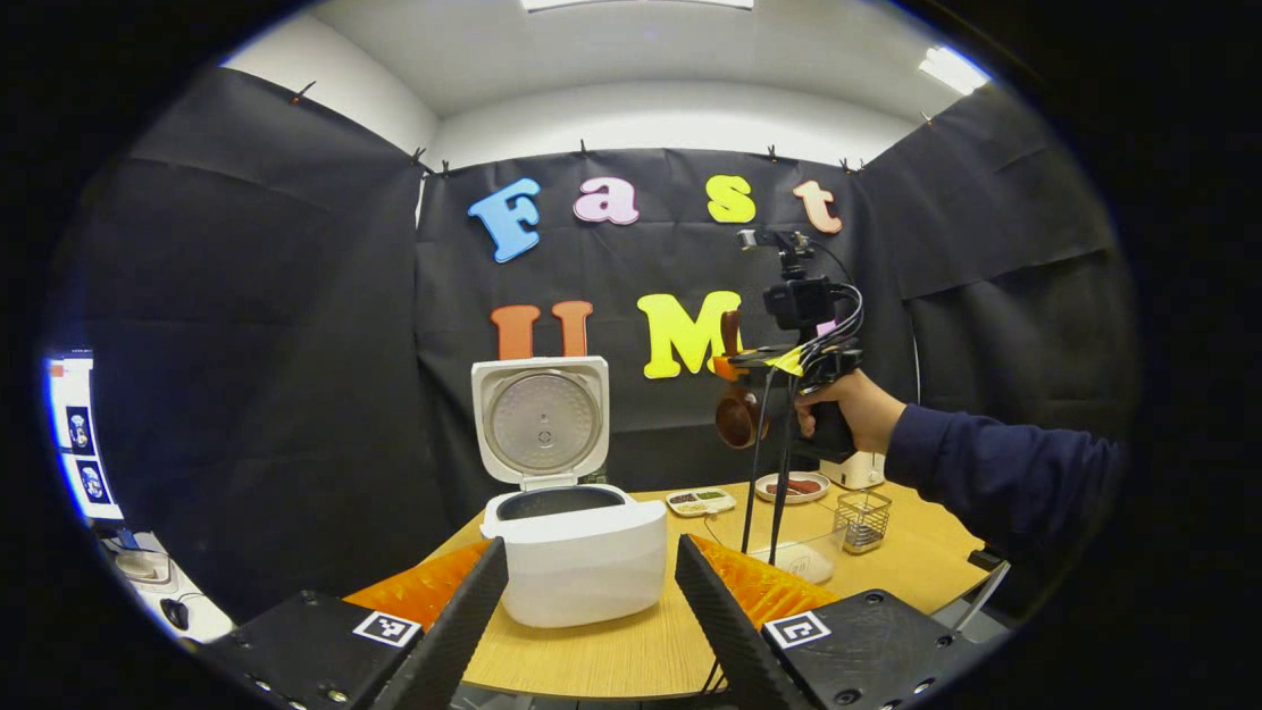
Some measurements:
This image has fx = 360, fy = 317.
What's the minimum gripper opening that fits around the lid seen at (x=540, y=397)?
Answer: 21.7 centimeters.
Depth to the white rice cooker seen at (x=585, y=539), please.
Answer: 33.1 centimeters.
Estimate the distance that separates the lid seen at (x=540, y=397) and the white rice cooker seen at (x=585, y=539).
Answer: 29.4 centimeters.
